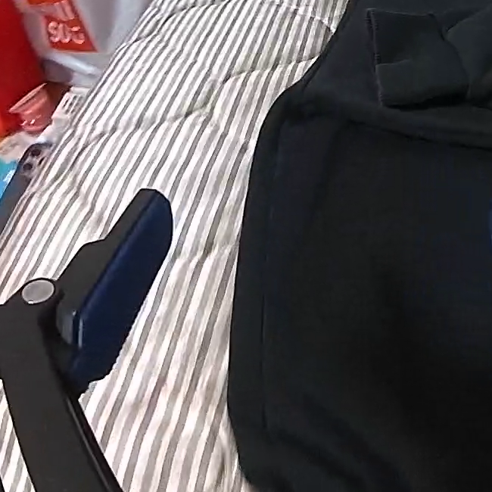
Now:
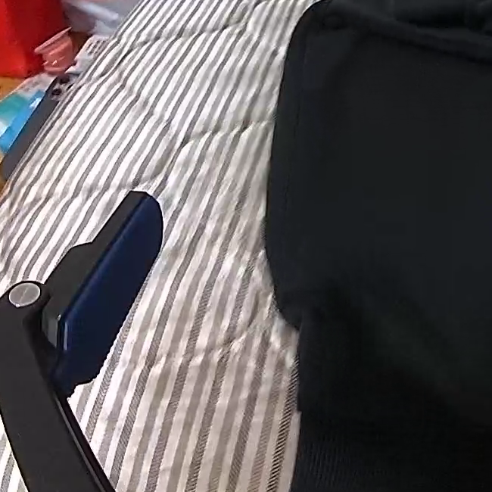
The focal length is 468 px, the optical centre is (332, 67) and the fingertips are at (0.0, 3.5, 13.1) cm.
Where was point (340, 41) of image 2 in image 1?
[318, 136]
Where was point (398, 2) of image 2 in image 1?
[387, 81]
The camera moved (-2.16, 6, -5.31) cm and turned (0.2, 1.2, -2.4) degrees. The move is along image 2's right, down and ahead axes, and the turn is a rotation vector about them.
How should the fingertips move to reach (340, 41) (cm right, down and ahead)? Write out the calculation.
In image 1: (318, 136)
Lens distortion: small
Corrected for the turn = (318, 136) rotated by (-0.2, -1.2, 2.4) degrees = (305, 137)
Shift in y = 137 - 41 = 96 px
Pixels from centre = 137 - 67 = 70 px
Depth = (focal length × move down - pixels from centre × move ahead) / shift = (468 × 6 - 70 × (-5.31)) / 96 = (2808 - (-371.7)) / 96 = 3179.7 / 96 = 33.1 cm
Right of the camera = (x - centre x) × depth / focal length = (340 - 332) × 33.1 / 468 = 0.6 cm
Down from the camera = (y - centre y) × depth / focal length = (41 - 67) × 33.1 / 468 = -1.8 cm
From the fingertips = (right, down, depth) - fingertips = (0.6, -1.8, 33.1) - (0.0, 3.5, 13.1) = (0.6, -5.3, 20.0) cm
Between the fingers? no
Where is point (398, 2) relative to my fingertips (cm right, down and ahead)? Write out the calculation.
In image 1: (387, 81)
Lens distortion: small
Corrected for the turn = (387, 81) rotated by (-0.2, -1.2, 2.4) degrees = (376, 85)
Shift in y = 85 - 2 = 83 px
Pixels from centre = 85 - 67 = 18 px
Depth = (focal length × move down - pixels from centre × move ahead) / shift = (468 × 6 - 18 × (-5.31)) / 83 = (2808 - (-95.58)) / 83 = 2903.58 / 83 = 35.0 cm
Right of the camera = (x - centre x) × depth / focal length = (398 - 332) × 35.0 / 468 = 4.9 cm
Down from the camera = (y - centre y) × depth / focal length = (2 - 67) × 35.0 / 468 = -4.9 cm
From the fingertips = (right, down, depth) - fingertips = (4.9, -4.9, 35.0) - (0.0, 3.5, 13.1) = (4.9, -8.4, 21.9) cm
Between the fingers? no
